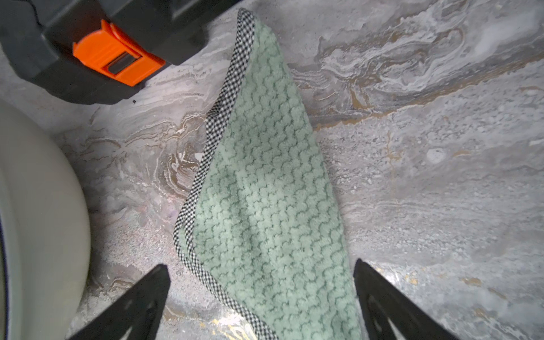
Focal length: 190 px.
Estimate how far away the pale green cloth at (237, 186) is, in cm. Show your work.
Physical size ≈ 11.5 cm
Edges: (187, 197), (326, 169)
Size in pixels = sqrt((326 - 187)^2 + (197 - 169)^2) = 142 px
Distance = focal length * physical size / size in pixels = 190 * 11.5 / 142 = 15.4 cm
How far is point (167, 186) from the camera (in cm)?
18.9
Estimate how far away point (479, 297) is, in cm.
12.8
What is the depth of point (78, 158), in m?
0.219
